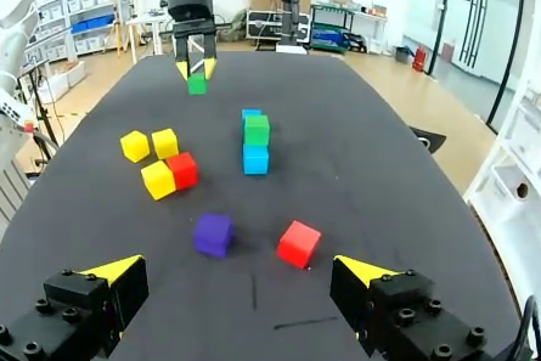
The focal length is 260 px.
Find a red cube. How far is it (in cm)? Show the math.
Location: (298, 244)
Opposite edges: (280, 237), (314, 251)
Span in the image = √((314 - 280)² + (251 - 237)²) = 37 px
True span ≈ 3.3 cm
Distance = focal length × true span / span in the image = 260 × 3.3 / 37 = 23.2 cm
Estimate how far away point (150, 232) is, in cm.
25.8
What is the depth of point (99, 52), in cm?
385.3
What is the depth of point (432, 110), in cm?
234.5
